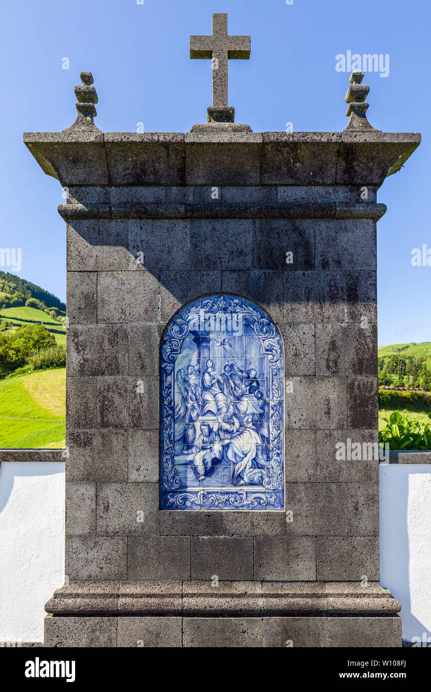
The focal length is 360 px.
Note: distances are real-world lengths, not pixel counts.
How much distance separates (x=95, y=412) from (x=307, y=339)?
2.59 meters

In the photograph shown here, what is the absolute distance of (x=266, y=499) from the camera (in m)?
4.16

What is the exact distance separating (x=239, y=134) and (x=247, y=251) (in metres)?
1.26

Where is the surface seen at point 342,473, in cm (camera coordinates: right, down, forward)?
(144, 145, 411)

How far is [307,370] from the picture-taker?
13.7ft

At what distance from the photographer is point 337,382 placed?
4164 millimetres

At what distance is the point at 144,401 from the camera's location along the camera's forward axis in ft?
13.6

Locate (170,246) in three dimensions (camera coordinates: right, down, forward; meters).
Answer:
(-0.53, -1.17, 4.23)

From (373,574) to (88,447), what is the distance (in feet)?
11.5

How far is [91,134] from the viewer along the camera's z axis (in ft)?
13.3

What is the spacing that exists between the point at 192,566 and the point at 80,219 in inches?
164

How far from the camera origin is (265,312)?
425 cm

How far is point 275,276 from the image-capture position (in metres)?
4.22

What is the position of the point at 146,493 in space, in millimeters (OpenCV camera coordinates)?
(-784, 1666, 4074)

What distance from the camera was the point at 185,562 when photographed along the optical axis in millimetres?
4004

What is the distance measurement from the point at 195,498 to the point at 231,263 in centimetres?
275

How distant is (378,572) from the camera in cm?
404

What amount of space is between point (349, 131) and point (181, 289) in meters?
2.62
